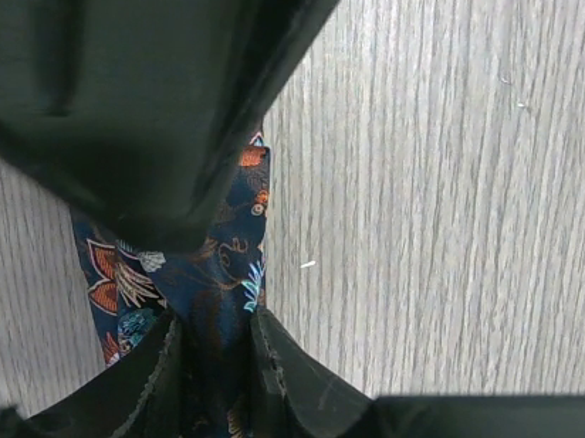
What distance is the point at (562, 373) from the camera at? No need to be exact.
Seen from the camera, the point at (562, 373) lies at a depth of 0.18 m.

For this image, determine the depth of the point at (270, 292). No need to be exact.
Measured from the camera, the point at (270, 292) is 0.16 m away.

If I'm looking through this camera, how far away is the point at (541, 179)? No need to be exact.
Along the camera's viewing axis, the point at (541, 179) is 0.16 m out.

